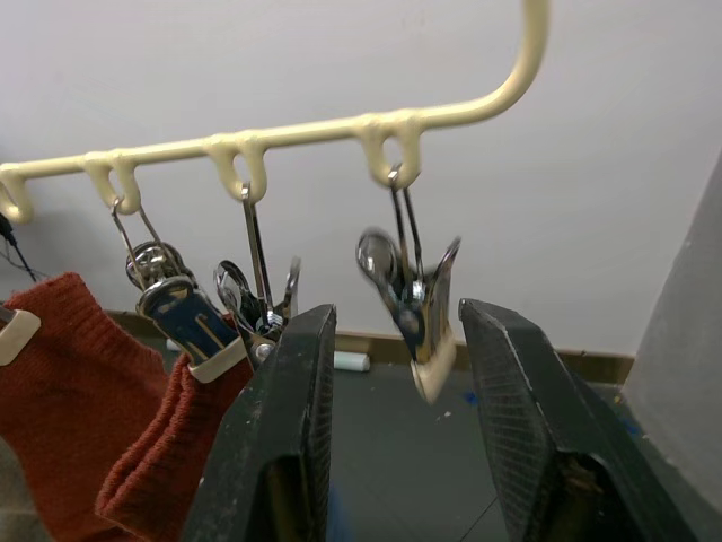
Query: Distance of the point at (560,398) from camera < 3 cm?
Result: no
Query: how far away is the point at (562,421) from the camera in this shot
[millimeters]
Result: 62 mm
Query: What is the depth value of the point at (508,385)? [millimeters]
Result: 76 mm
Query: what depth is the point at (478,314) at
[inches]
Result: 3.8 in
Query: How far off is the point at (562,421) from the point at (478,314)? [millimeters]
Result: 35 mm
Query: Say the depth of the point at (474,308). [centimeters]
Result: 10.0 cm
